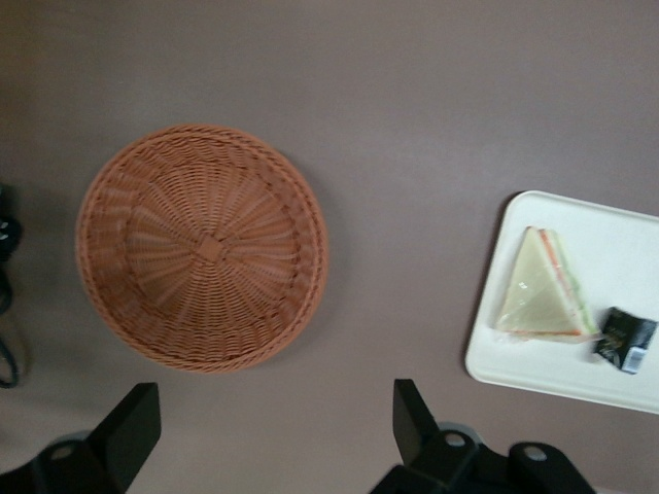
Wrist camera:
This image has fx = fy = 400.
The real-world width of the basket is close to 29.0cm.
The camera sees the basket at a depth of 50.7cm.
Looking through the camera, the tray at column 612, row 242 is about 53.0cm away.
